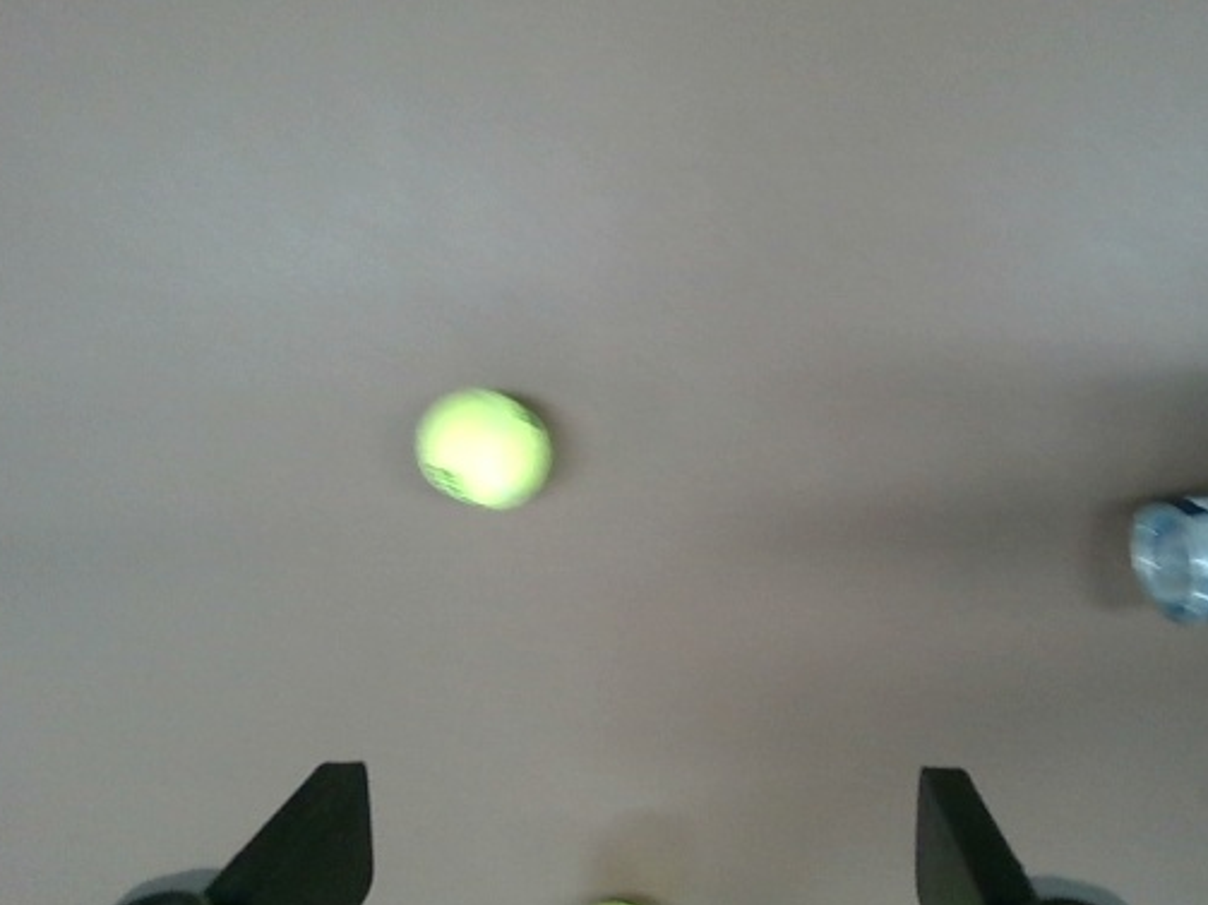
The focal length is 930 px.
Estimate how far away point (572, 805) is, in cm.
63.5
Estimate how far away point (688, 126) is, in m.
0.550
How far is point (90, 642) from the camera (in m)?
0.606
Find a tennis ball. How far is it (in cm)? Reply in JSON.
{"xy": [483, 447], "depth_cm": 52.8}
